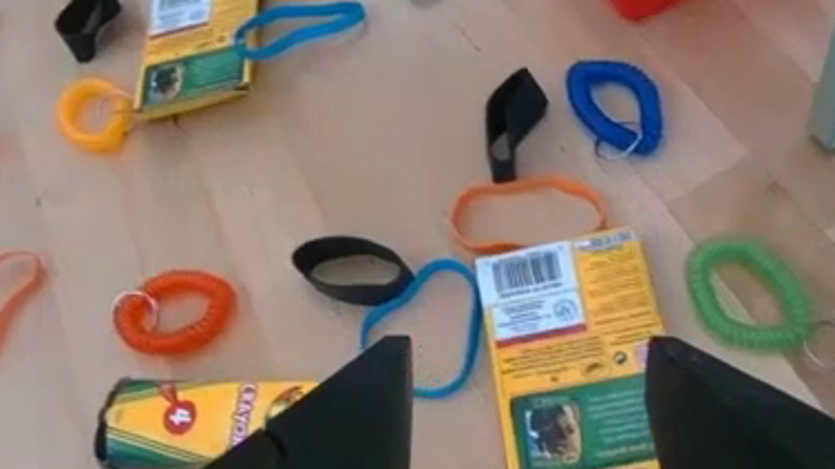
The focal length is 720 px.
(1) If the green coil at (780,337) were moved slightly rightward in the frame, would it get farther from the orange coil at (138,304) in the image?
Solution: yes
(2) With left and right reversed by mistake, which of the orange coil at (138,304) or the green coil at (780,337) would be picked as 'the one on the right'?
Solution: the orange coil
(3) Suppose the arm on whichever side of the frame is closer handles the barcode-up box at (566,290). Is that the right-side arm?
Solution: yes
